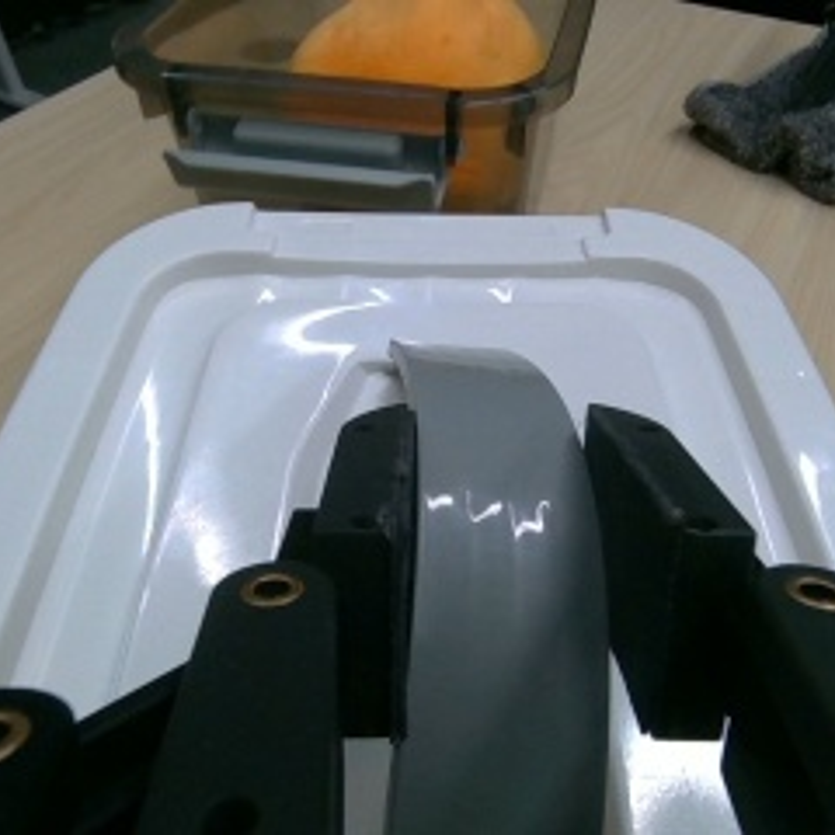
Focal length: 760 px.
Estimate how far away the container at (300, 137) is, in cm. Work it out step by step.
Real size ≈ 14.1 cm
Edges: (144, 106), (558, 106)
Size in the image = 558 − 144 = 414 px
Depth = focal length × real size ÷ size in the image = 760 × 14.1 ÷ 414 = 25.9 cm
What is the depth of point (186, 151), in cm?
24.9
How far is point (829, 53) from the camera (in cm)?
44.2
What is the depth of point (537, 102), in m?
0.23
